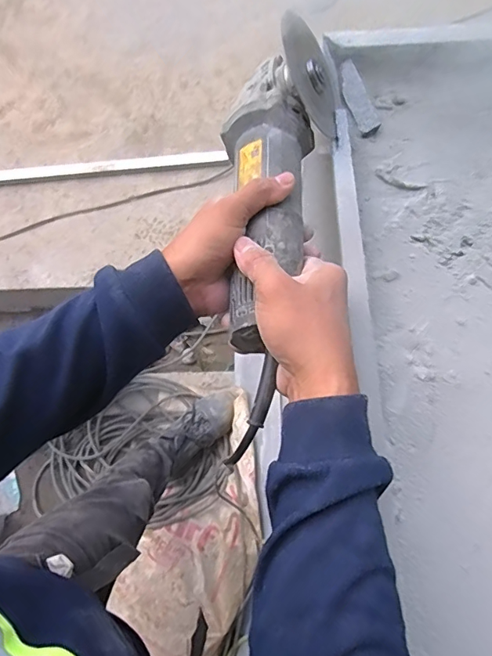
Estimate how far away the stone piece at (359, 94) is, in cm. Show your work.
Opposite edges: (340, 64), (374, 134)
Physical size: about 7.7 cm
Apparent size = sqrt((374 - 340)^2 + (134 - 64)^2) = 78 px
Focal length: about 460 px
Distance from the camera = focal length * physical size / apparent size = 460 * 7.7 / 78 = 45.4 cm
